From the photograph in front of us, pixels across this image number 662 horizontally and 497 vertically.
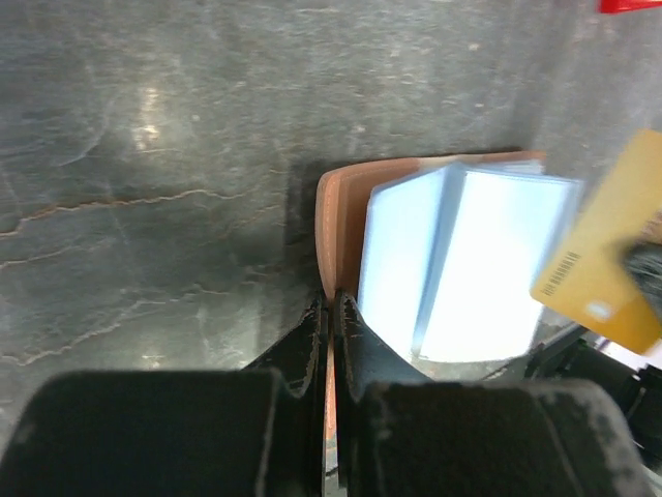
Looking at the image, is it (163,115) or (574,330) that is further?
(574,330)

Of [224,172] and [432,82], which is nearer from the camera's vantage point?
[224,172]

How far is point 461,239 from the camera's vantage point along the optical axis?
0.572 feet

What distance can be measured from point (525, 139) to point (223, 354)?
0.187 metres

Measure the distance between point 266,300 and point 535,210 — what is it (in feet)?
0.391

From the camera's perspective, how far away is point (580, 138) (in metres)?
0.263

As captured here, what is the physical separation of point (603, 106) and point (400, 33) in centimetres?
20.6

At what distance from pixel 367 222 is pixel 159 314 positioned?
7.1 centimetres

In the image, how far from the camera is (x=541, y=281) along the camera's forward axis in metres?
0.187

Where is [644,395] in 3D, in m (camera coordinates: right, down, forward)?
(0.297, 0.140, 0.387)

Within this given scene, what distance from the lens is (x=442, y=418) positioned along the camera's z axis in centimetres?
3.1

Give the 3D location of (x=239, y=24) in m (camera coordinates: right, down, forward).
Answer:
(-0.025, -0.056, 0.101)

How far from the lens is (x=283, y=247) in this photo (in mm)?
139

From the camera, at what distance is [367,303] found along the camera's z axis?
0.498 ft

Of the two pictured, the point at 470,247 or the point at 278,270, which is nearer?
the point at 278,270

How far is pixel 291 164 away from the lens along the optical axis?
0.127m

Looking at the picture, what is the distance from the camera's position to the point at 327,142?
133 mm
